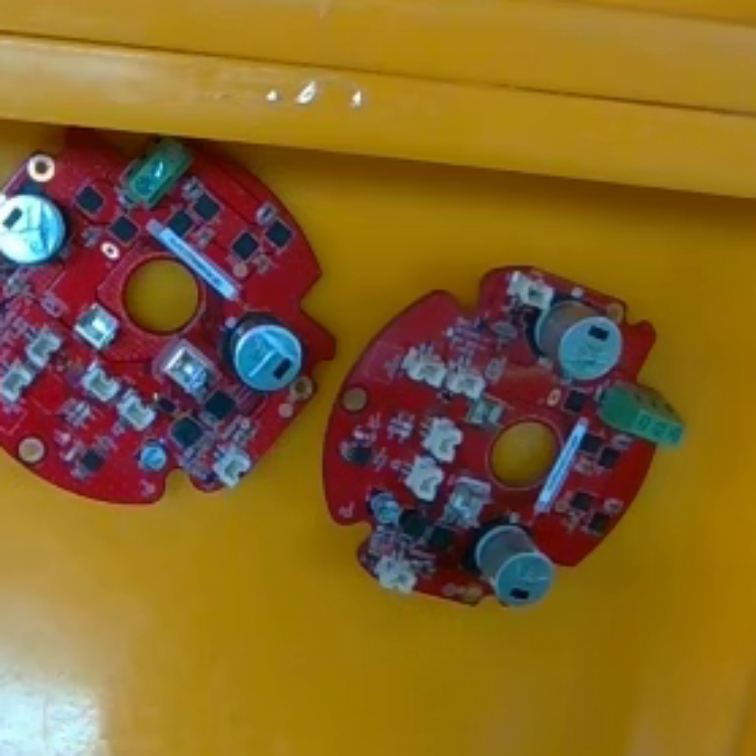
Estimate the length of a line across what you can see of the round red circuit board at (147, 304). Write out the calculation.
Real size ≈ 9.0 cm
Opposite edges: (17, 457), (255, 179)
Apparent size = √((255 − 17)² + (457 − 179)²) = 366 px
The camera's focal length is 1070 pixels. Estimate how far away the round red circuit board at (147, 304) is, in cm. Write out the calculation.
Depth = focal length × real size / apparent size = 1070 × 9.0 / 366 = 26.3 cm
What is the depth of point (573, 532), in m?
0.287
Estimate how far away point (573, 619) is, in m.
0.299
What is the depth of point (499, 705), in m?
0.306
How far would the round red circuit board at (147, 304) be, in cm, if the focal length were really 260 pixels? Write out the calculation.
Depth = focal length × real size / apparent size = 260 × 9.0 / 366 = 6.4 cm
